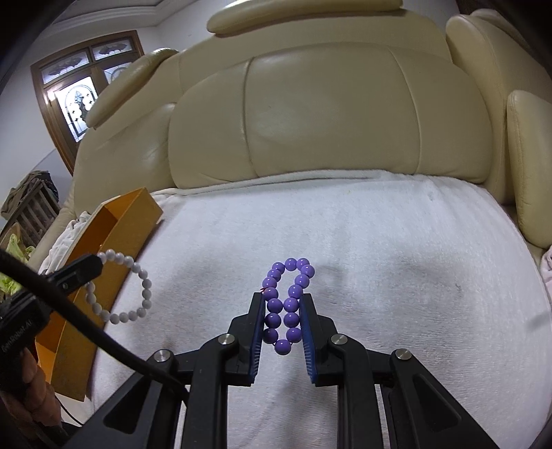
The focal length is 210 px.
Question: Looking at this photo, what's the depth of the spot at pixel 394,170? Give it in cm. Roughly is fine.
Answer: 28

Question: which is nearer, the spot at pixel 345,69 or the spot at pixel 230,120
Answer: spot at pixel 345,69

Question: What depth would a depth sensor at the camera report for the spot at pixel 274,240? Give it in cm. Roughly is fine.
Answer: 23

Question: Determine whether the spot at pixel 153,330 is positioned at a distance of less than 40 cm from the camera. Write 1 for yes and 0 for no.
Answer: 1

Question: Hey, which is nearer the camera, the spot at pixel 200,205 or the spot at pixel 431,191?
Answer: spot at pixel 431,191

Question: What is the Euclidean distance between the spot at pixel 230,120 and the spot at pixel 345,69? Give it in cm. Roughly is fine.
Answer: 21

